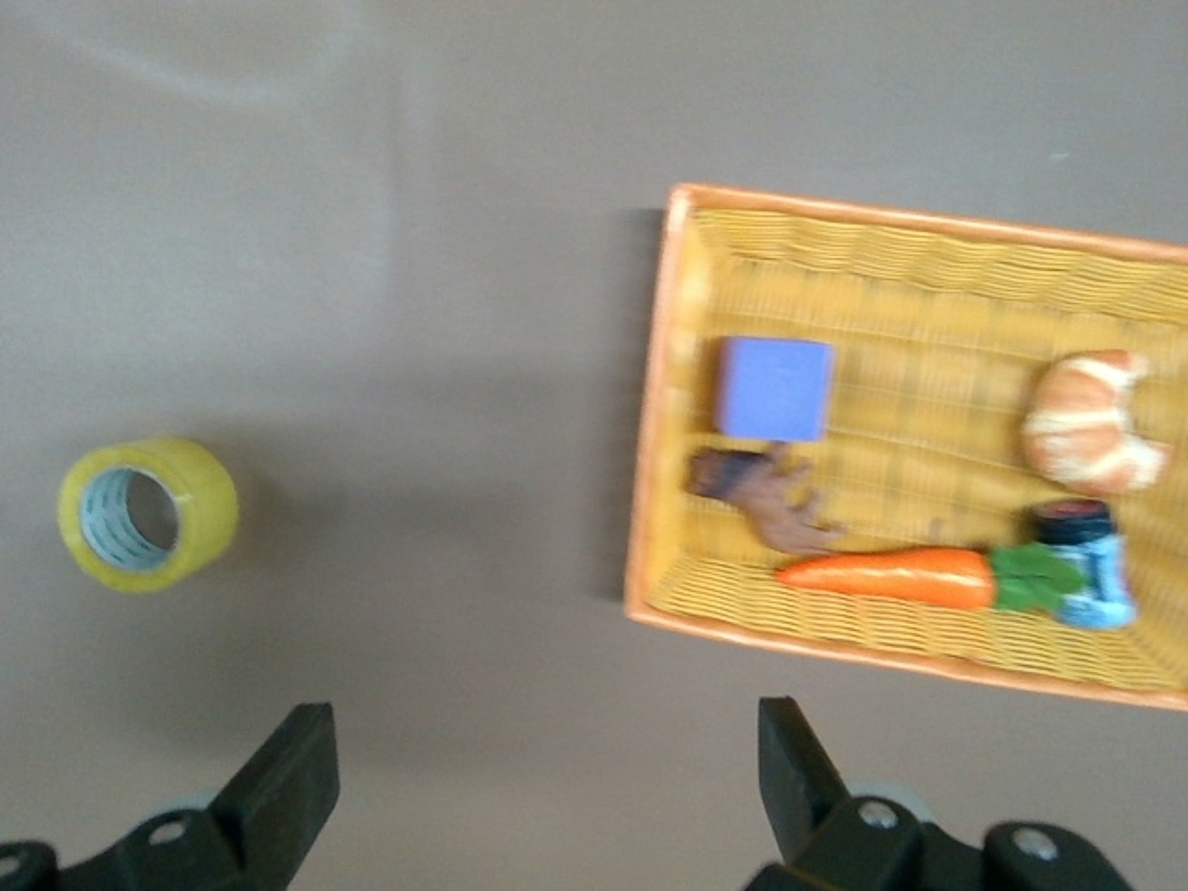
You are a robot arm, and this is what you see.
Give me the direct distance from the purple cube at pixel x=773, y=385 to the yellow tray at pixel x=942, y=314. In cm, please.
14.6cm
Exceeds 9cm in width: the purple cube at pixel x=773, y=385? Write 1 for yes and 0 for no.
0
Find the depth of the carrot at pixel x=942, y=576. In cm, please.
49.4cm
